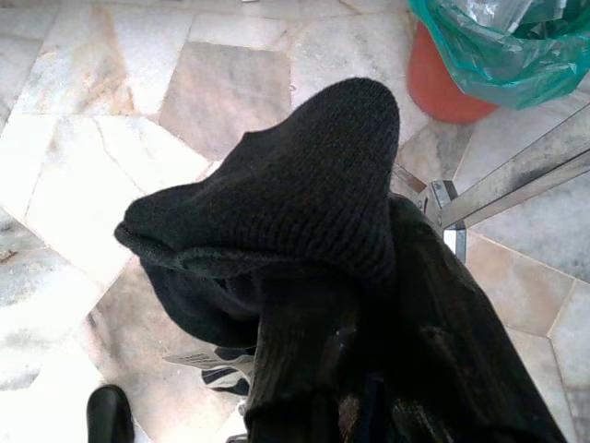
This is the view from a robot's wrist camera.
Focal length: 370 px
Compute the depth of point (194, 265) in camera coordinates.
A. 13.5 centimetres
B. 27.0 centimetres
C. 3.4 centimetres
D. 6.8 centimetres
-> D
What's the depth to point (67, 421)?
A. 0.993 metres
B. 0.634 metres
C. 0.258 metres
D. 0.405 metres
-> B
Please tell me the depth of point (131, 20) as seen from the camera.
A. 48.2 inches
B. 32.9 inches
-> B
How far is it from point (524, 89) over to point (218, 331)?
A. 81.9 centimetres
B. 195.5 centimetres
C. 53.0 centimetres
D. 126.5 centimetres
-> C
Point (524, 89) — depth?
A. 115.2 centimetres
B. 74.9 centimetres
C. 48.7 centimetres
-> C
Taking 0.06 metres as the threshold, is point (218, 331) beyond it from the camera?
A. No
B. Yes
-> B
